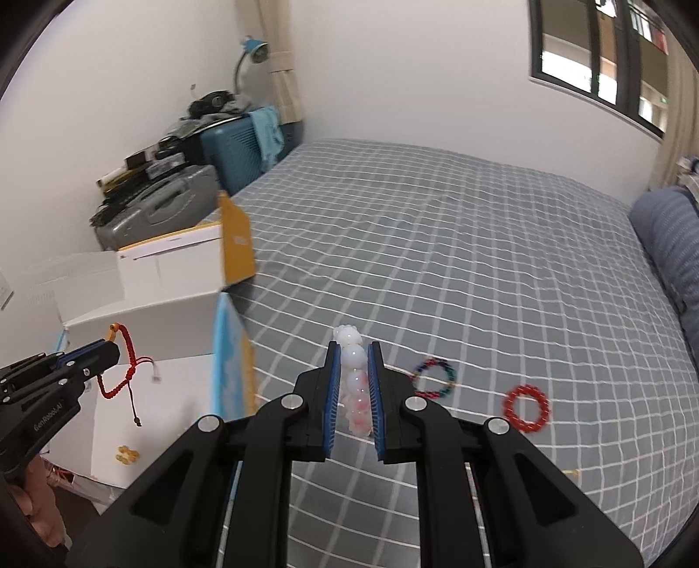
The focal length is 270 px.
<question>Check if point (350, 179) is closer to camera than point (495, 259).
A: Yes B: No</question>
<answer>B: No</answer>
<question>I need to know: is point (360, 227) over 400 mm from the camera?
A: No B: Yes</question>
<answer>B: Yes</answer>
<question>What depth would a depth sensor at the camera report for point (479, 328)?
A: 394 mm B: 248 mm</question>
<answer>A: 394 mm</answer>
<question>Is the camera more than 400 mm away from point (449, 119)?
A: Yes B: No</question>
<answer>A: Yes</answer>
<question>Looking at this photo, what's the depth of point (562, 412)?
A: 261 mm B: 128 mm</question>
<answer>A: 261 mm</answer>
